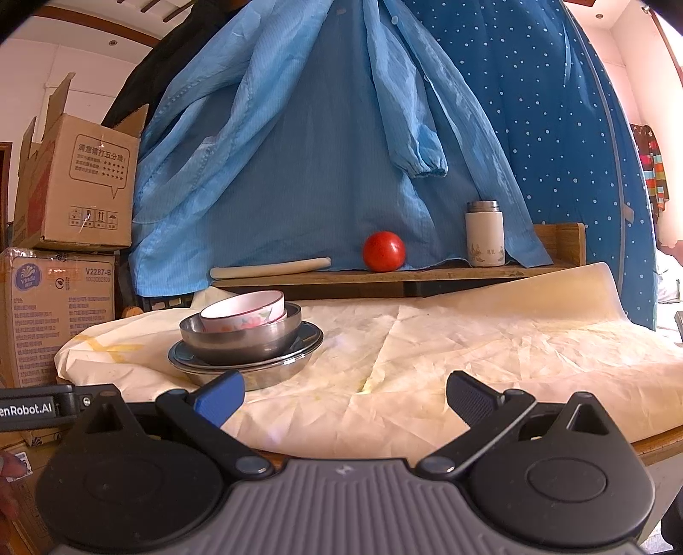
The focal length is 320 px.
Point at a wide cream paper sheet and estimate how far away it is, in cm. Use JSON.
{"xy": [385, 353], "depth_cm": 34.1}
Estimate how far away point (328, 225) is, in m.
0.565
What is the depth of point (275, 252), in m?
0.592
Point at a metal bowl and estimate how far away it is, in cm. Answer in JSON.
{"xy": [264, 342], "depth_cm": 27.8}
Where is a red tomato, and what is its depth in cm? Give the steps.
Location: (383, 249)
Edge pixels: (362, 251), (404, 251)
Apparent size = 404 − 362 = 42 px
Physical size ≈ 6.6 cm
Depth = focal length × physical size / apparent size = 320 × 6.6 / 42 = 50.3 cm
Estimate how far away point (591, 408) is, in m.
0.068
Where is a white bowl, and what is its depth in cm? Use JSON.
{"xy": [221, 319], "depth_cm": 27.0}
